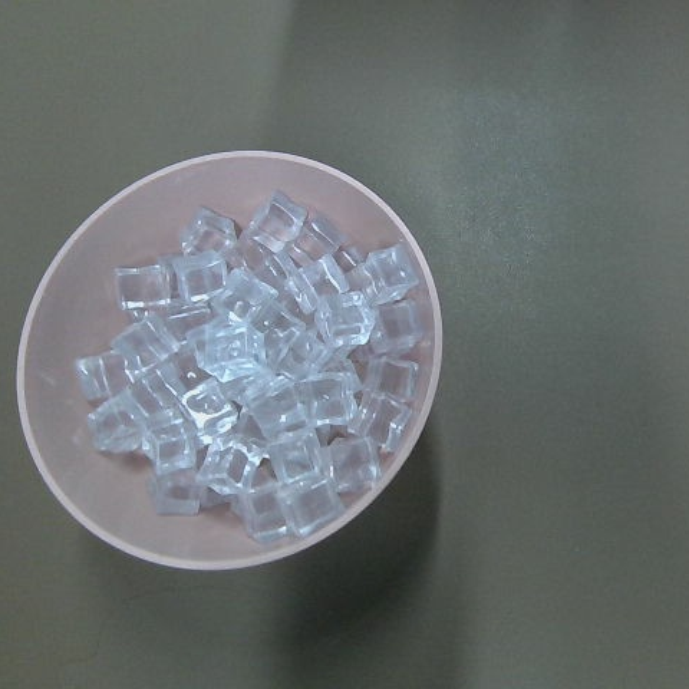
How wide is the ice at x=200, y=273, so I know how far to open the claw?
1.0 inches
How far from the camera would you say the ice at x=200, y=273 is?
14.0 inches
